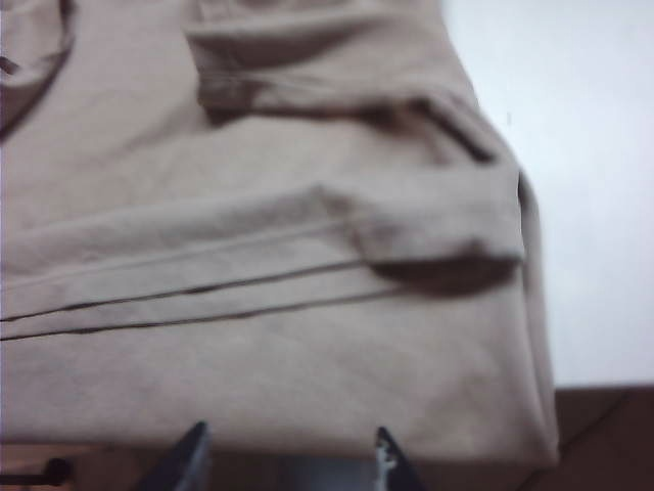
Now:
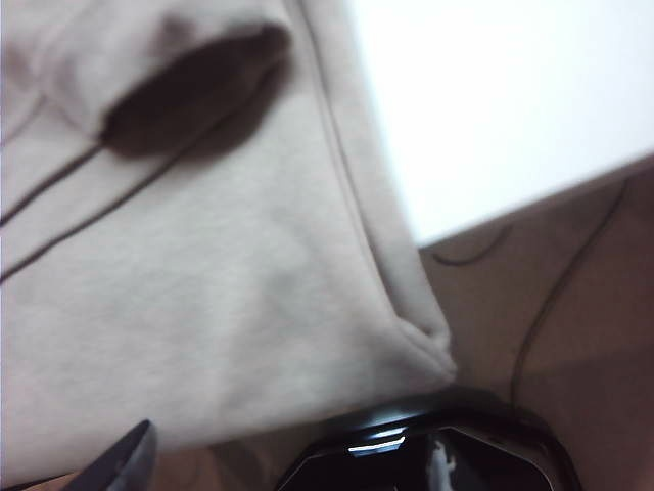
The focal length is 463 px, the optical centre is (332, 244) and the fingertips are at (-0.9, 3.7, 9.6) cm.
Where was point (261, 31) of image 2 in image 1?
[514, 259]
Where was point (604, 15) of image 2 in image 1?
out of view
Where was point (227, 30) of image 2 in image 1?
[502, 255]
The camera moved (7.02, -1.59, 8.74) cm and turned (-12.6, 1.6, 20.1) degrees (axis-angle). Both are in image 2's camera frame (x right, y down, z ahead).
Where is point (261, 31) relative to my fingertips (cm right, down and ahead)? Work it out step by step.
Same point in image 1: (514, 259)
Lens distortion: small
Without the rotation = (514, 259) rotated by (12.6, -1.6, -20.1) degrees = (481, 95)
Parallax in x = 481 − 261 = 220 px
Pixels from centre = 481 − 332 = 149 px
Depth = (focal length × move right − pixels from centre × move ahead) / parallax = (463 × 7.02 − 149 × 8.74) / 220 = (3250.26 − 1302.26) / 220 = 1948 / 220 = 8.9 cm
Right of the camera = (x − centre x) × depth / focal length = (261 − 332) × 8.9 / 463 = -1.4 cm
Down from the camera = (y − centre y) × depth / focal length = (31 − 244) × 8.9 / 463 = -4.1 cm
Offset = (right, down, depth) − fingertips = (-1.4, -4.1, 8.9) − (-0.9, 3.7, 9.6) = (-0.5, -7.8, -0.7) cm
Between the fingers? no
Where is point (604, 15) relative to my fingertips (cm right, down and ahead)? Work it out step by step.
Same point in image 1: out of view, so can't triangulate
Depth by eye ≈ 8.7 cm
Right of the camera = (x − centre x) × depth / focal length = (604 − 332) × 8.7 / 463 = 5.1 cm
Down from the camera = (y − centre y) × depth / focal length = (15 − 244) × 8.7 / 463 = -4.3 cm
Offset = (right, down, depth) − fingertips = (5.1, -4.3, 8.7) − (-0.9, 3.7, 9.6) = (6.0, -8.0, -0.9) cm
Between the fingers? no
